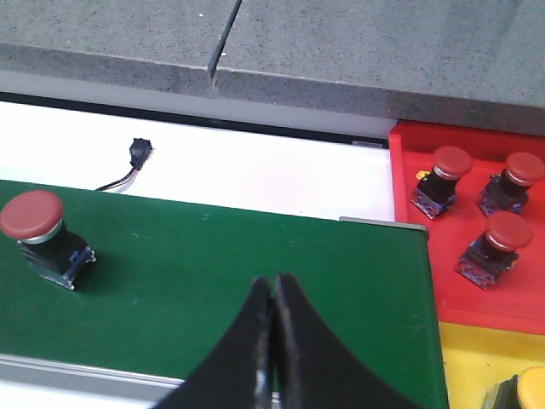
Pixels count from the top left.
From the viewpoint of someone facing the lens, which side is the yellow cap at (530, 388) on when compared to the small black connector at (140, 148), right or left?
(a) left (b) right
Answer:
(a) left
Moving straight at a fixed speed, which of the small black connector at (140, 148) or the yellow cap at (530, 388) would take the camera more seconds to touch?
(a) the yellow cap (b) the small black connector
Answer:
(b) the small black connector
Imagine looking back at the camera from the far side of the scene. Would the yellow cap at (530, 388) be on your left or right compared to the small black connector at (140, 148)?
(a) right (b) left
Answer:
(b) left
